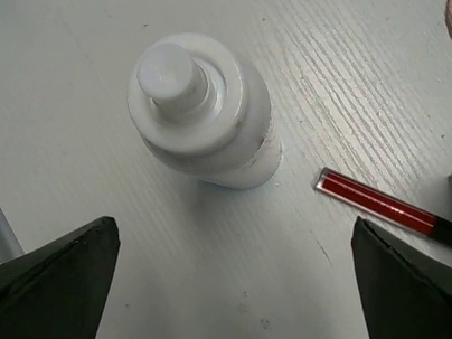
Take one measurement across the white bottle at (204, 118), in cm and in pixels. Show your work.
Actual size ≈ 3.8 cm
Edges: (179, 170), (236, 56)
Size in the image = √((236 − 179)² + (170 − 56)²) = 127 px
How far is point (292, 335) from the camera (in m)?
0.247
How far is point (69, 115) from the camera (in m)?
0.267
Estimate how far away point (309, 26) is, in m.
0.257
